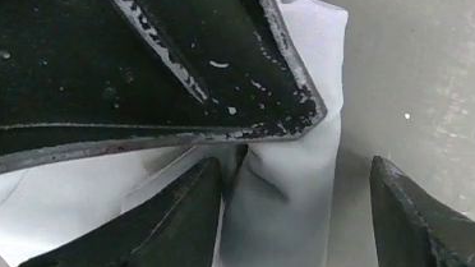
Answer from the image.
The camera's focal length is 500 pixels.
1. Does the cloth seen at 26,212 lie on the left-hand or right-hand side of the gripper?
left
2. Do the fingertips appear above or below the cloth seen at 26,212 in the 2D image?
above
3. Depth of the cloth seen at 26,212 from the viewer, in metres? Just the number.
0.168
